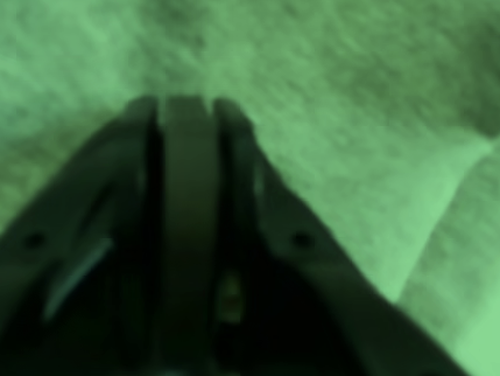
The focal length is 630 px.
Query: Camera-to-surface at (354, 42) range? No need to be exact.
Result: I'd estimate 137 millimetres.
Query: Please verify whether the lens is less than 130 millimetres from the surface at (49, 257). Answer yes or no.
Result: yes
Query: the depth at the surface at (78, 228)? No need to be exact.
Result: It's 80 millimetres away.
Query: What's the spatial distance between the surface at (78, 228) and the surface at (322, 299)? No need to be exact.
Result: Just about 32 millimetres.
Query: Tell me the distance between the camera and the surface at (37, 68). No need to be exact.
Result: Depth: 112 millimetres.
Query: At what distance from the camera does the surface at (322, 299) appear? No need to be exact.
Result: Estimated at 74 millimetres.
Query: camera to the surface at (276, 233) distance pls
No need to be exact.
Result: Estimated at 85 millimetres.
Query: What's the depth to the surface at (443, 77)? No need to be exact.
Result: The surface at (443, 77) sits about 143 millimetres away.
